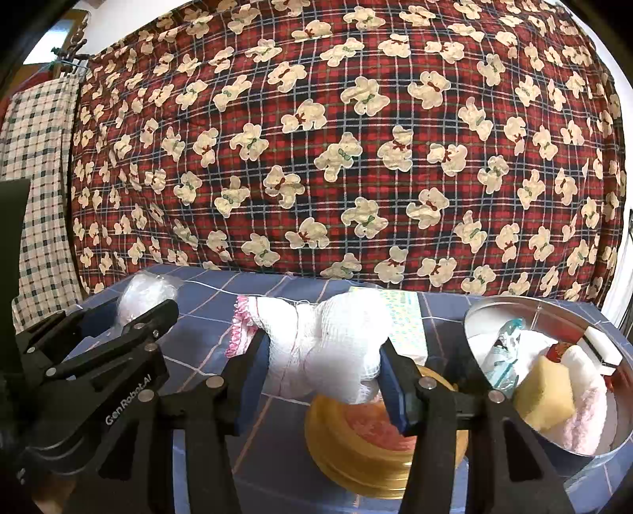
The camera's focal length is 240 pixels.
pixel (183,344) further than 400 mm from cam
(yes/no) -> No
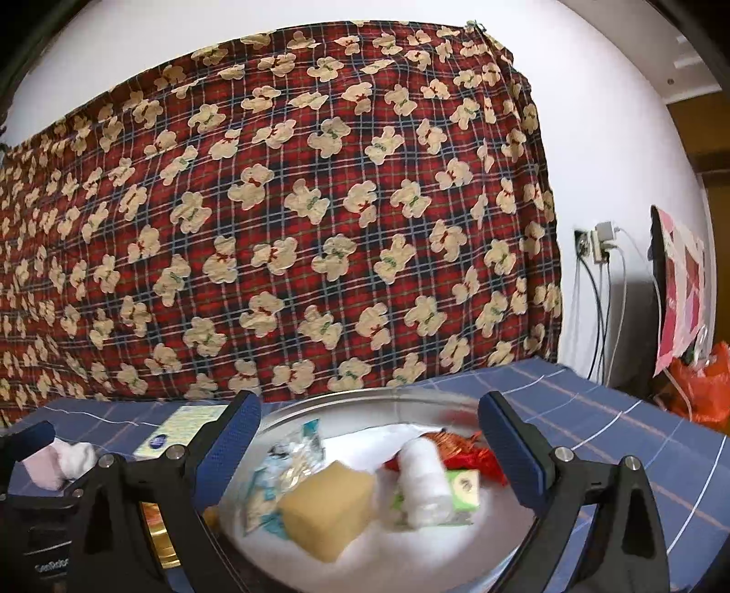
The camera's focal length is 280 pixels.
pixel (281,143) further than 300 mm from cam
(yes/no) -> Yes
